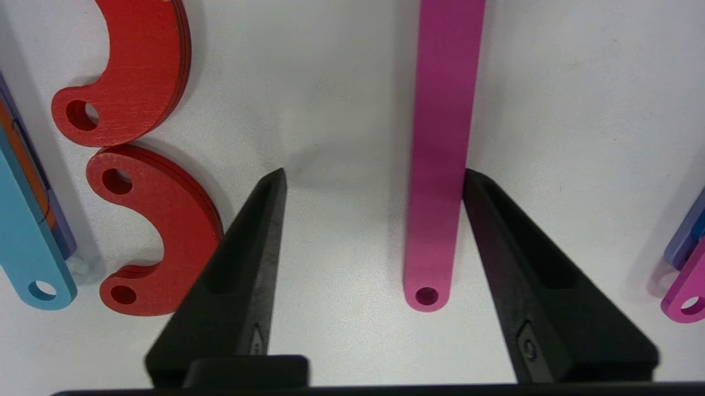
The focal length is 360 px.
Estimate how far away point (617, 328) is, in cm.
7.1
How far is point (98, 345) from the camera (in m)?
0.160
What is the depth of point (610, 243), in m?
0.141
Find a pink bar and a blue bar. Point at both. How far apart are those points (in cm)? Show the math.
Pink bar: pixel (444, 165), depth ≈ 11.8 cm
Blue bar: pixel (28, 242), depth ≈ 12.4 cm
Difference in the image plane ≈ 14.7 cm
Depth difference = 12.4 − 11.8 = 0.6 cm
Total distance = √(difference in the image plane² + depth difference²) = √(14.7² + 0.6²) = 14.7 cm
